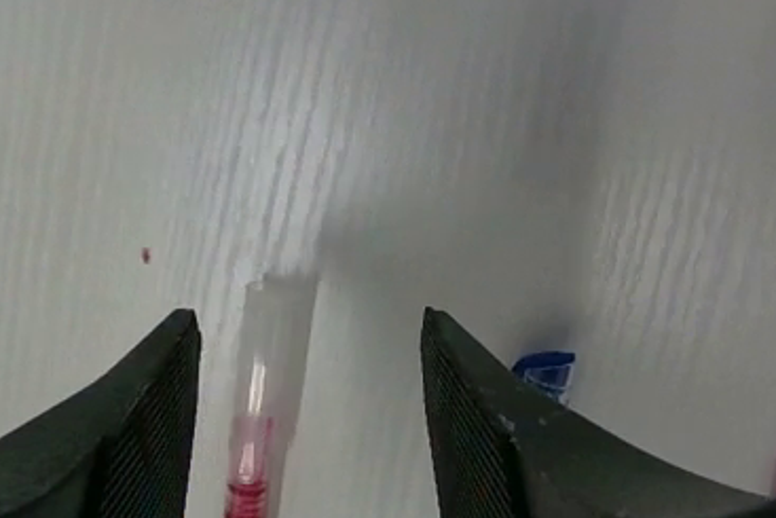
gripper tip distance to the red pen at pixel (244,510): 70mm
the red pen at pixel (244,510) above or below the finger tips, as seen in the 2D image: below
